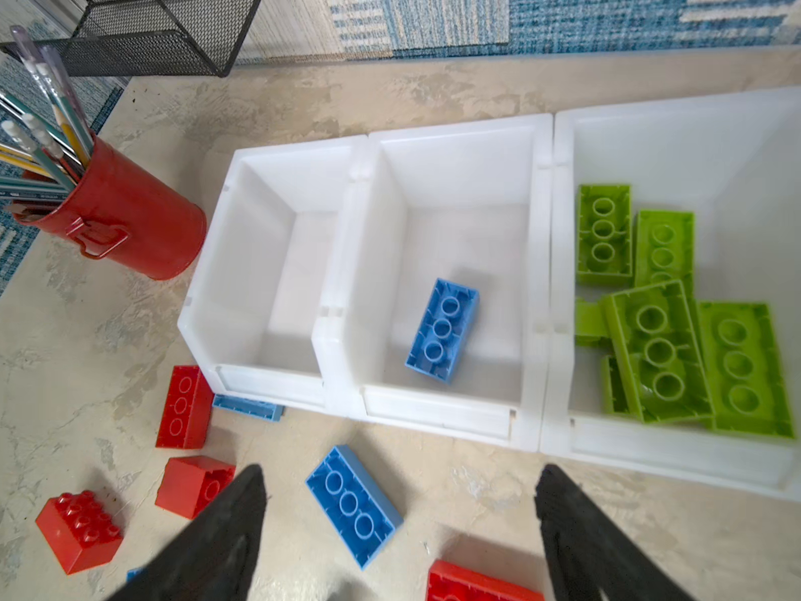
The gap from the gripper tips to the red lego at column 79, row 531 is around 33.8 cm.
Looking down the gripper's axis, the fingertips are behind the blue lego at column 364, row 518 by 7.6 cm.
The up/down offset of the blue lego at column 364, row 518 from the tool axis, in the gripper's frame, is 13.0 cm down.
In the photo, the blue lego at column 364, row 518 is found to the left of the gripper.
